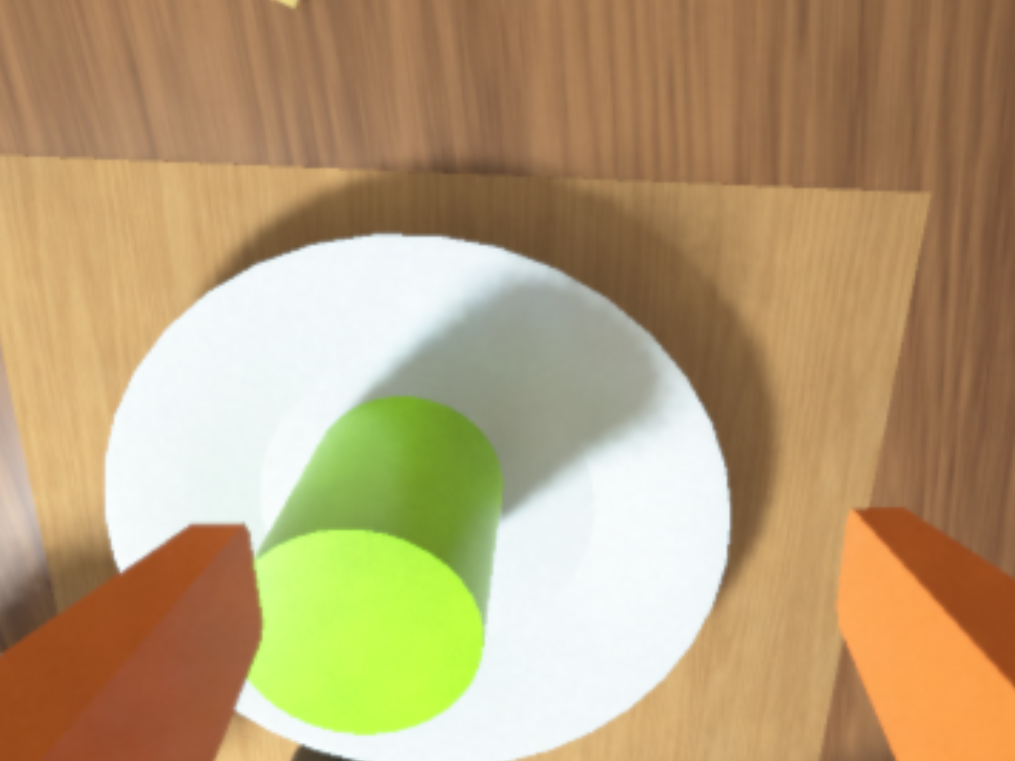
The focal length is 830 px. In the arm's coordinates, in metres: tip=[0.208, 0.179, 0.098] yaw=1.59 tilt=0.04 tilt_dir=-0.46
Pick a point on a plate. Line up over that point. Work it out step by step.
Plate: pixel (548, 417)
Spot straight below the gripper: (555, 279)
Offset right in the image ≈ -0.003 m
Offset up in the image ≈ -0.051 m
Image right, in the arm's axes = (cos(yaw), sin(yaw)) = (cos(1.59), sin(1.59)) = (-0.019, 1.000)
Image up, in the arm's axes = (-sin(yaw), cos(yaw)) = (-1.000, -0.019)
Move = offset right × image right + offset up × image up = -0.003 × (-0.019, 1.000) + (-0.051) × (-1.000, -0.019) = (0.051, -0.002) m
New position = tip + move = (0.208, 0.179) + (0.051, -0.002) = (0.259, 0.177) m
Length of the move = √(0.051² + (-0.002)²) = 0.051 m
Lined up before moving (within 0.02 m)? 0.051 ≥ 0.02, so no
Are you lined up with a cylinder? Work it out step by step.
Cylinder: pixel (380, 571)
Spot straight below the gripper: (555, 279)
Offset right in the image ≈ -0.043 m
Offset up in the image ≈ -0.055 m
Image right, in the arm's axes = (cos(yaw), sin(yaw)) = (cos(1.59), sin(1.59)) = (-0.019, 1.000)
Image up, in the arm's axes = (-sin(yaw), cos(yaw)) = (-1.000, -0.019)
Move = offset right × image right + offset up × image up = -0.043 × (-0.019, 1.000) + (-0.055) × (-1.000, -0.019) = (0.056, -0.042) m
New position = tip + move = (0.208, 0.179) + (0.056, -0.042) = (0.264, 0.137) m
Length of the move = √(0.056² + (-0.042)²) = 0.070 m
Lined up (within 0.02 m)? 0.070 ≥ 0.02, so no
